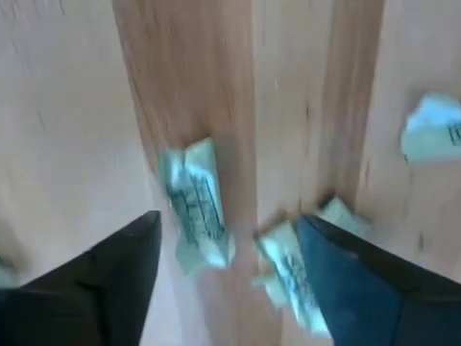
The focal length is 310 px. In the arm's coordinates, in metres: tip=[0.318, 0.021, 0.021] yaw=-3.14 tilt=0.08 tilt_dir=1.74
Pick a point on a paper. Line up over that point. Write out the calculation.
Paper: at (188, 169)
Spot straight below the gripper: (229, 194)
Offset right in the picture ≈ -0.016 m
Offset up in the picture ≈ 0.016 m
Picture right, in the arm's axes = (cos(yaw), sin(yaw)) = (cos(-3.14), sin(-3.14)) = (-1.000, -0.002)
Picture up, in the arm's axes = (-sin(yaw), cos(yaw)) = (0.002, -1.000)
Move = offset right × picture right + offset up × picture up = -0.016 × (-1.000, -0.002) + 0.016 × (0.002, -1.000) = (0.016, -0.016) m
Goal = tip + move = (0.318, 0.021) + (0.016, -0.016) = (0.334, 0.005) m
Distance to move = √(0.016² + (-0.016)²) = 0.023 m
Lined up to begin with (within 0.02 m)? 0.023 ≥ 0.02, so no
